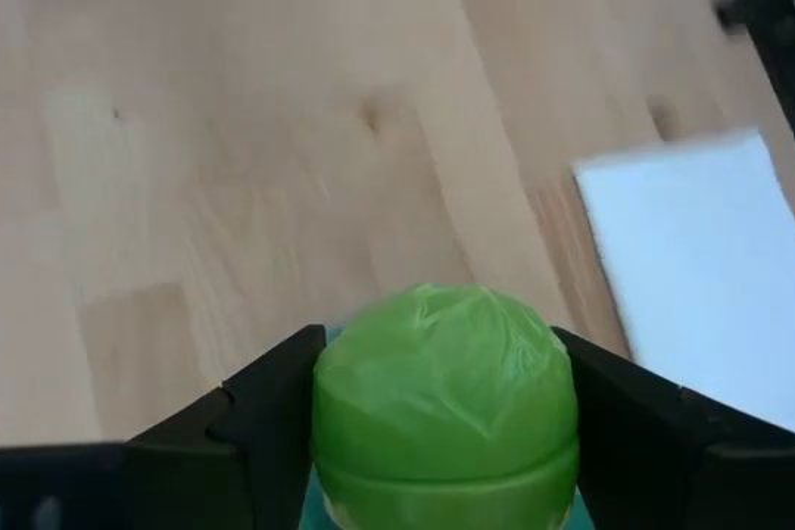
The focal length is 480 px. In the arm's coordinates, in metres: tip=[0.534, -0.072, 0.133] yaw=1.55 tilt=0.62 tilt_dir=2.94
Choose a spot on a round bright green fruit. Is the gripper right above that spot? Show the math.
Round bright green fruit: at (446, 398)
Going straight down, the gripper lands at: (441, 352)
Gap right in the image ≈ -0.008 m
Gap up in the image ≈ -0.010 m
Image right, in the arm's axes = (cos(yaw), sin(yaw)) = (cos(1.55), sin(1.55)) = (0.021, 1.000)
Image up, in the arm's axes = (-sin(yaw), cos(yaw)) = (-1.000, 0.021)
Move = gap right * image right + gap up * image up = -0.008 * (0.021, 1.000) + (-0.010) * (-1.000, 0.021) = (0.010, -0.008) m
New position = tip + move = (0.534, -0.072) + (0.010, -0.008) = (0.544, -0.080) m
Length of the move = sqrt(0.010^2 + (-0.008)^2) = 0.013 m
Lined up (within 0.02 m)? 0.013 < 0.02, so yes
